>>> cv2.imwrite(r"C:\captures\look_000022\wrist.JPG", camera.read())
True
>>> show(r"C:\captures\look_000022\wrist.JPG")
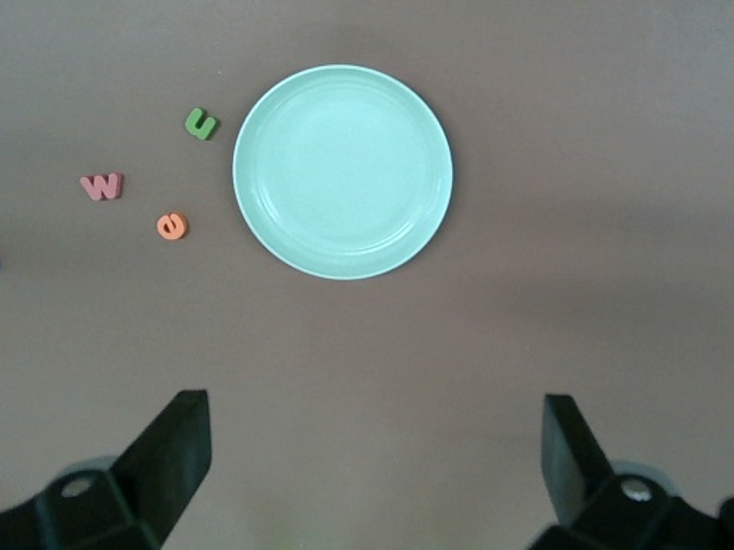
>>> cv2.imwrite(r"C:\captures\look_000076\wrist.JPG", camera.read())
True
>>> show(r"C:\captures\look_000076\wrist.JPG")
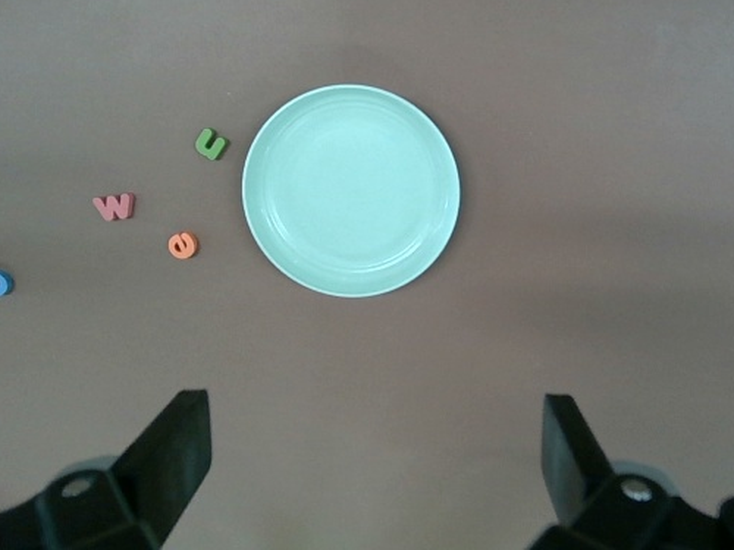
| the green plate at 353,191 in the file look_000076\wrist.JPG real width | 19.9 centimeters. |
